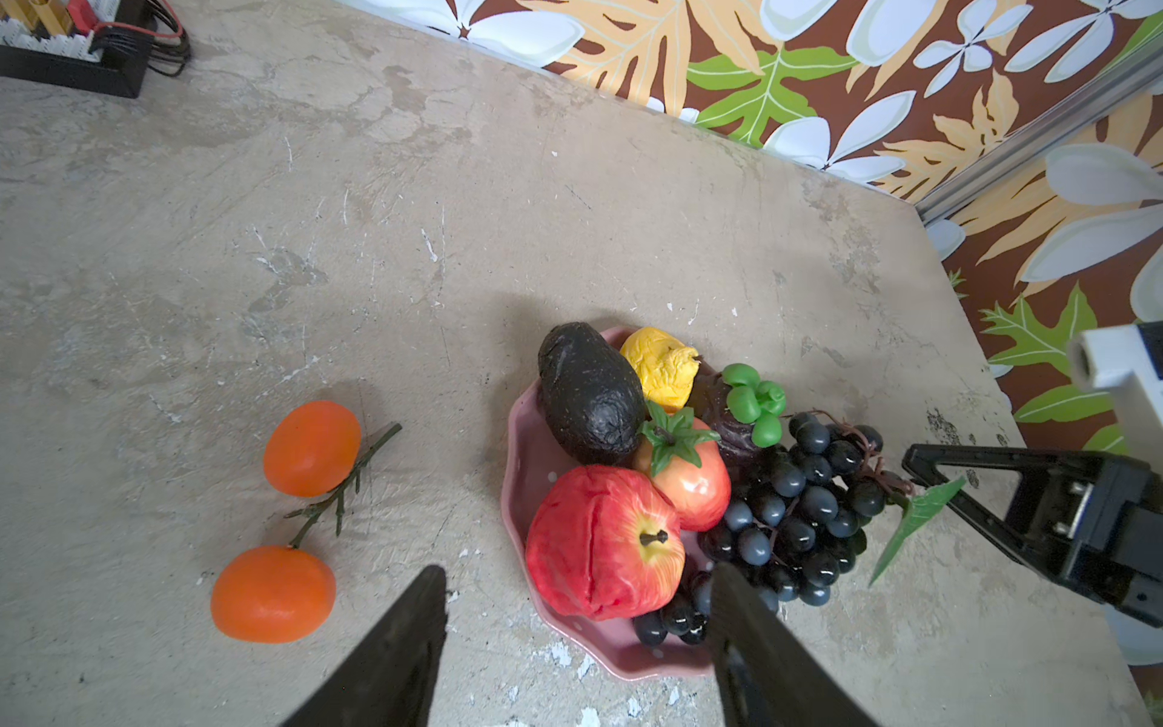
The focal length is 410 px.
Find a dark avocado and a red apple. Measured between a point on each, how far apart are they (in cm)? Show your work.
Dark avocado: at (591, 387), depth ~ 21.6 cm
Red apple: at (603, 546), depth ~ 17.4 cm
Offset across the image ~ 6.1 cm
Depth offset = 21.6 - 17.4 = 4.2 cm
Total distance = sqrt(offset across the image**2 + depth offset**2) = sqrt(6.1**2 + 4.2**2) = 7.4 cm
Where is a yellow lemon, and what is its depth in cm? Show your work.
Pixel: (664, 361)
Opposite edges: (621, 348), (692, 383)
Size in the image = sqrt((692 - 621)**2 + (383 - 348)**2) = 79 px
Actual size ~ 4.8 cm
Depth = focal length * actual size / size in the image = 410 * 4.8 / 79 = 24.9 cm
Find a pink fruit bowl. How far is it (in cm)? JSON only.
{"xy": [539, 460], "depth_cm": 24.6}
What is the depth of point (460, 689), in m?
0.20
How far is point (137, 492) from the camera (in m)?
0.18
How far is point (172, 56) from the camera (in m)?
0.26
